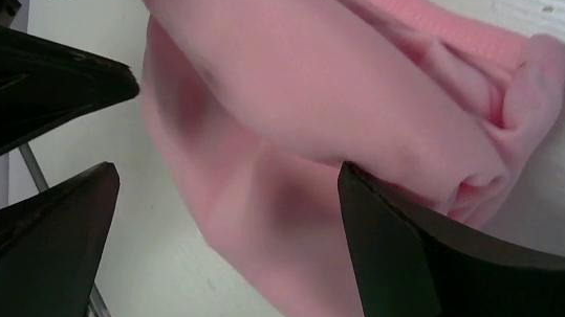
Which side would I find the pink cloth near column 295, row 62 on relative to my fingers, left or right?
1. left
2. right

2

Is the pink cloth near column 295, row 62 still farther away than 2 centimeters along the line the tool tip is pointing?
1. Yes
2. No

1

